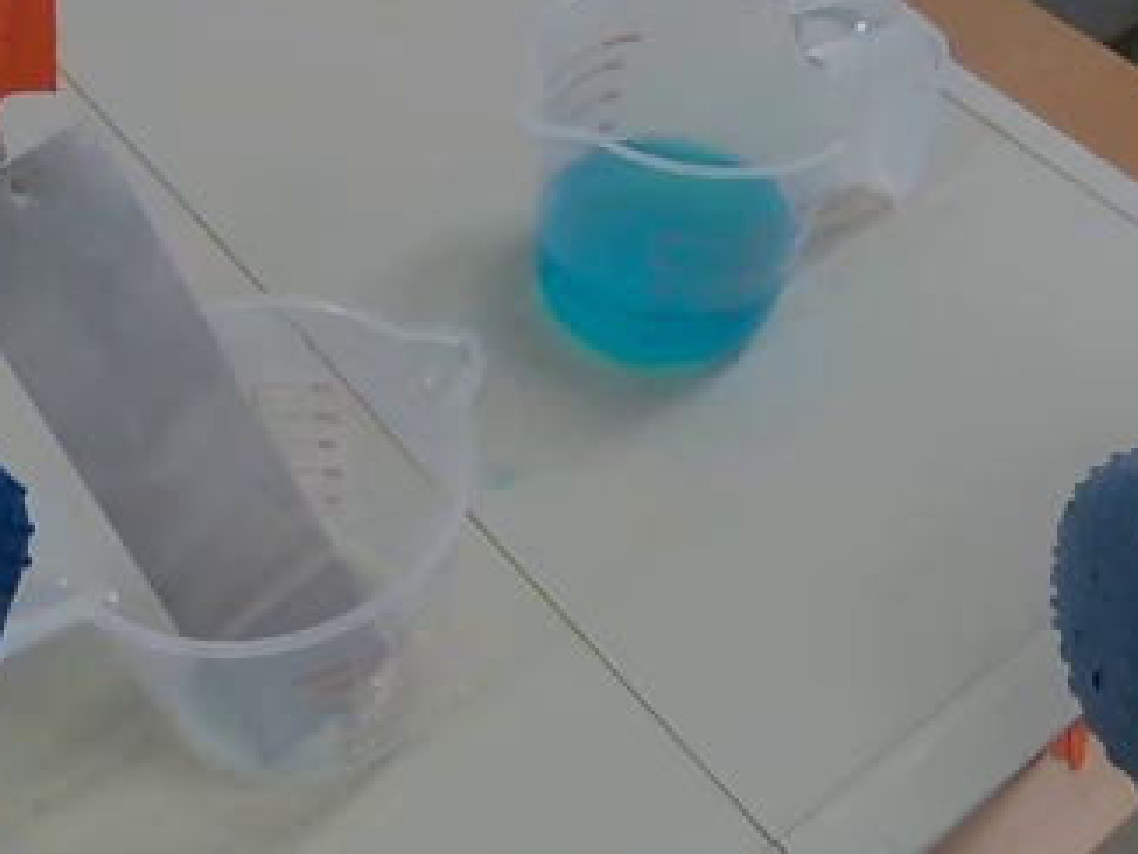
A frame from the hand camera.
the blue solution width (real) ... 7.3 centimetres.
